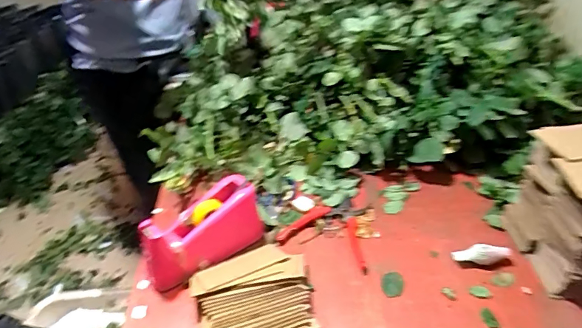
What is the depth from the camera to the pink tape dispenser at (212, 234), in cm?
69.0
